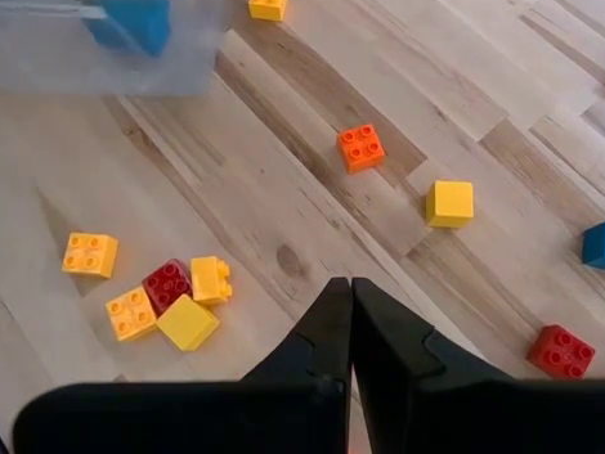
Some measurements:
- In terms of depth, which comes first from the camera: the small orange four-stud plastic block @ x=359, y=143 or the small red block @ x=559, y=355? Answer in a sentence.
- For the small orange four-stud plastic block @ x=359, y=143 versus the small red block @ x=559, y=355, closer to the camera is the small red block.
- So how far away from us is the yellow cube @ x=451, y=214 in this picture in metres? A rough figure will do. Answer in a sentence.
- In this image, the depth of the yellow cube @ x=451, y=214 is roughly 0.32 metres.
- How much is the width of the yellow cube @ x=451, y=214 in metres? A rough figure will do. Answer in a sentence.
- A gripper closing on the yellow cube @ x=451, y=214 needs an opening of about 0.04 metres.
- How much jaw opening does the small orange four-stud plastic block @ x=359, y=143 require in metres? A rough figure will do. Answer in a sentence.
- Edge to edge, the small orange four-stud plastic block @ x=359, y=143 spans 0.03 metres.
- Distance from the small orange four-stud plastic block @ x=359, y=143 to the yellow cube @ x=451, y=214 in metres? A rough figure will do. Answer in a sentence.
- A straight line from the yellow cube @ x=451, y=214 to the small orange four-stud plastic block @ x=359, y=143 would be 0.10 metres long.
